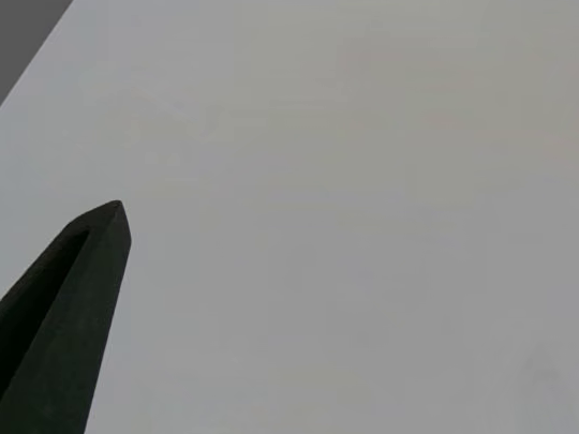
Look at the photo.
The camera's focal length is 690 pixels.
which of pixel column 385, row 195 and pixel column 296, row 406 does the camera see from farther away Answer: pixel column 385, row 195
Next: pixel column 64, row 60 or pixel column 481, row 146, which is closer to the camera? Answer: pixel column 481, row 146
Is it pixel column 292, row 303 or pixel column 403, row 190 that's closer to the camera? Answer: pixel column 292, row 303
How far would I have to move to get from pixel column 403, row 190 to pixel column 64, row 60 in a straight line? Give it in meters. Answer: 0.268 meters
